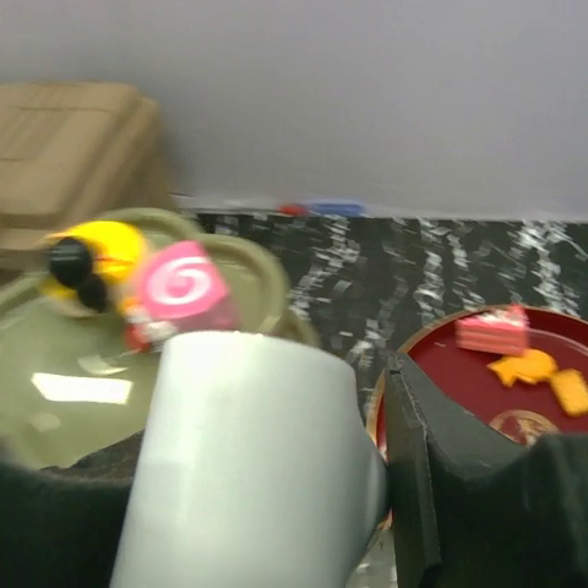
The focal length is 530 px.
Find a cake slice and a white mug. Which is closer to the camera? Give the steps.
Cake slice: at (490, 331), depth ≈ 55.6 cm
White mug: at (259, 499), depth ≈ 7.0 cm
Depths: 7.0 < 55.6
Answer: white mug
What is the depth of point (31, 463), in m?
0.266
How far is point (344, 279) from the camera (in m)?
0.662
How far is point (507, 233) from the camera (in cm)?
69.5
